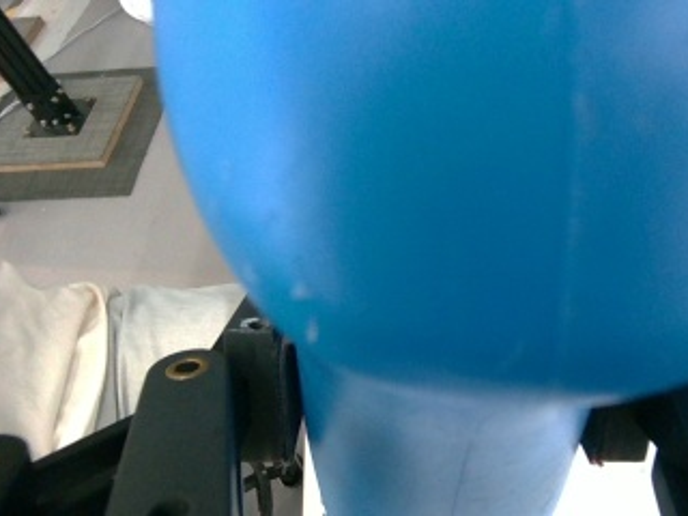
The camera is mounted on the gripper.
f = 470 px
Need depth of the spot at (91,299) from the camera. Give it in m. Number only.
0.473
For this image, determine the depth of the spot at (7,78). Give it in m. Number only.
1.300
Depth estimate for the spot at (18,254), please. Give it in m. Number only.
1.202
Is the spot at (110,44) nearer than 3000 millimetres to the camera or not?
yep
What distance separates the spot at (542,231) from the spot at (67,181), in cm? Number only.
151.5
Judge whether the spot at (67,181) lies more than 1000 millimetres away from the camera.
yep
